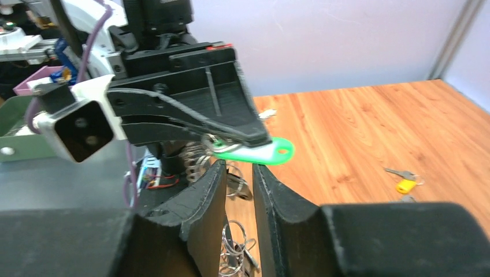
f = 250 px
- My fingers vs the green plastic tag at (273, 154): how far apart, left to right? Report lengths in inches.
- right by 0.9 inches
